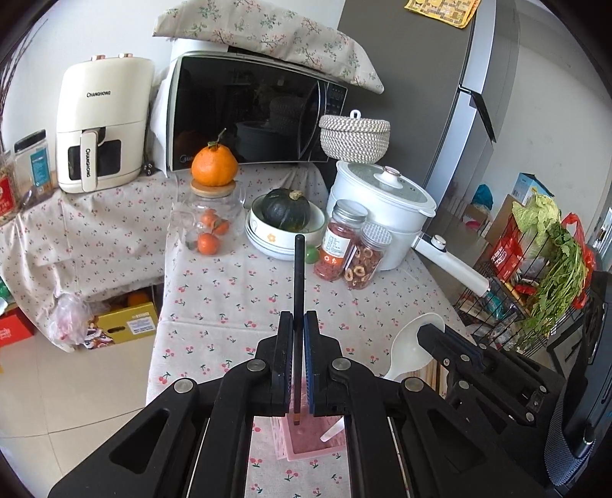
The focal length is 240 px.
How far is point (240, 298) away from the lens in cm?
37.3

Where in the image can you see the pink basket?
(306, 446)

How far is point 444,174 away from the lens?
57.1cm

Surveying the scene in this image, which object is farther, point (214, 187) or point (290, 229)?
point (290, 229)

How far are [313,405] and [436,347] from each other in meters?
0.117

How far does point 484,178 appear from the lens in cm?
201.8

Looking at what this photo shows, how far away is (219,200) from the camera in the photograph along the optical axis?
0.391m

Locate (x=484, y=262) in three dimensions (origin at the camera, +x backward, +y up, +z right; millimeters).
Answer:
(-494, -10, 507)

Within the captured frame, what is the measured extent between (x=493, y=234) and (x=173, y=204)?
137.8cm

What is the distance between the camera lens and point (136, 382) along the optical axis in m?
0.452

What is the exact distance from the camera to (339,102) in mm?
548

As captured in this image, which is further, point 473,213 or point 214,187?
point 473,213

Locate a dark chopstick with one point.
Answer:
(297, 291)

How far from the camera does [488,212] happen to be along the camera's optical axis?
203.3cm

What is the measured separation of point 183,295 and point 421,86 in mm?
842

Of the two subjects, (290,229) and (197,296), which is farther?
(290,229)

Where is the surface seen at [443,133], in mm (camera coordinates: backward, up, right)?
(-528, 371, 429)

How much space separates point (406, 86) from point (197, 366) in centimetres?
89.4

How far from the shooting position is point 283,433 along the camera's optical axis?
15.0 cm
